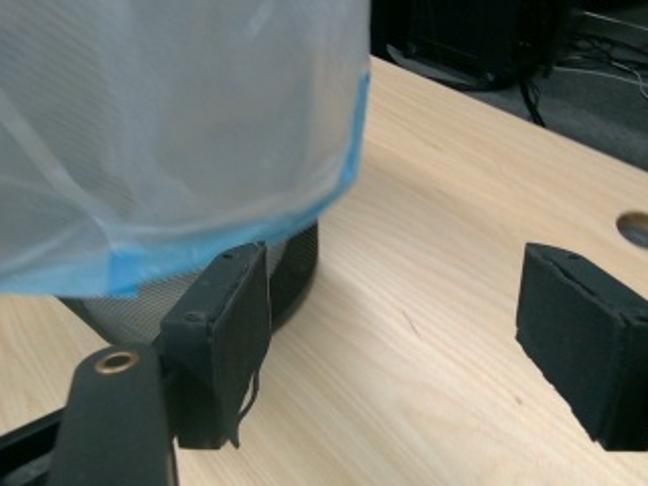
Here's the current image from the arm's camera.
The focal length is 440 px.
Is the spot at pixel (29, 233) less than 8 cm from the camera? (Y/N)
N
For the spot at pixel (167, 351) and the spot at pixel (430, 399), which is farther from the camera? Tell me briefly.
The spot at pixel (430, 399) is farther.
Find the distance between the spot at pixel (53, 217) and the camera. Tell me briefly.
Approximately 17.8 cm.
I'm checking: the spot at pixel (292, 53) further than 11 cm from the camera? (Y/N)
Y
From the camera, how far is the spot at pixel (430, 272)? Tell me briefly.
The camera is 35.9 cm from the spot at pixel (430, 272).
